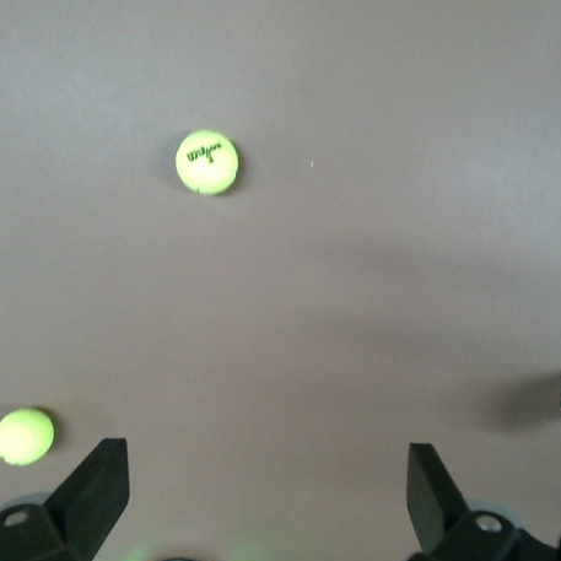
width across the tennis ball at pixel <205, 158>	6.7 centimeters
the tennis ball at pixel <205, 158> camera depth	51.0 centimeters
